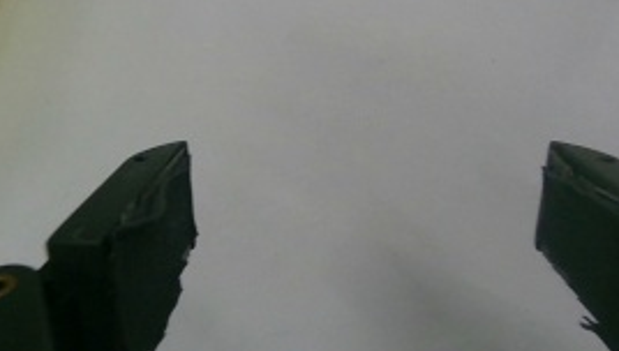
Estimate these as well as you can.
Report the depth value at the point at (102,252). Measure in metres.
0.066
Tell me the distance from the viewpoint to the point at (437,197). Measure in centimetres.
15.1
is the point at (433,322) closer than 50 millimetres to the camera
No.
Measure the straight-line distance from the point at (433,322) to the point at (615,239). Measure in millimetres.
69
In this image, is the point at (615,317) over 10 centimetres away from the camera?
No.
